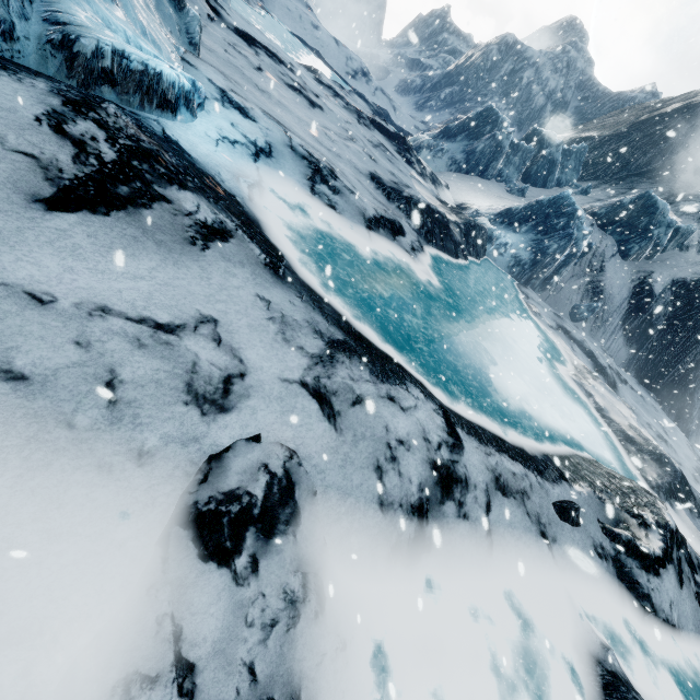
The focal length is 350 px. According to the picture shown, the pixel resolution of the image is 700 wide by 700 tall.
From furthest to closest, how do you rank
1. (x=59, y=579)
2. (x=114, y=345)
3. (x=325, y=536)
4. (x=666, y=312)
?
(x=666, y=312), (x=325, y=536), (x=114, y=345), (x=59, y=579)

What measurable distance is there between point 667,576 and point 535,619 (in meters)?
4.44

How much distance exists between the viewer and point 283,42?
3183 cm

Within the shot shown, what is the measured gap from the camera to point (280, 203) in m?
7.97

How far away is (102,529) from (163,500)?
417 millimetres

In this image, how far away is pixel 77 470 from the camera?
2.58 metres

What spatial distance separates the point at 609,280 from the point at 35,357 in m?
33.3

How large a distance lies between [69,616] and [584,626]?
633cm

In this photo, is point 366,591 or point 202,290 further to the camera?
point 202,290

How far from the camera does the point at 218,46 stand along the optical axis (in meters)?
12.4

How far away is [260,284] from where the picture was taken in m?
4.80

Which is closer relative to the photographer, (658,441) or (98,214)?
(98,214)

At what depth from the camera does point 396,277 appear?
391 inches

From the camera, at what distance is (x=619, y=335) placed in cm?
2627

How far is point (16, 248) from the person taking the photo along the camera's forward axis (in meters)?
3.00

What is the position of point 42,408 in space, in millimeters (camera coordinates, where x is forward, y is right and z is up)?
(2615, -2301, -437)

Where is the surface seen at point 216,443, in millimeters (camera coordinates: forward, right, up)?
(3221, -1233, -861)

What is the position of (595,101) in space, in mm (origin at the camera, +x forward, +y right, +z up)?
(71000, 49811, 50477)

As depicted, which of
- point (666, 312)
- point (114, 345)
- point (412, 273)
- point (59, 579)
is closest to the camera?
point (59, 579)

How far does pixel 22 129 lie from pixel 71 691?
4.78 m

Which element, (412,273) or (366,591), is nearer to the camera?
(366,591)

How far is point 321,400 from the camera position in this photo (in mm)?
4121

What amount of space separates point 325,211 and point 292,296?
5.01 meters
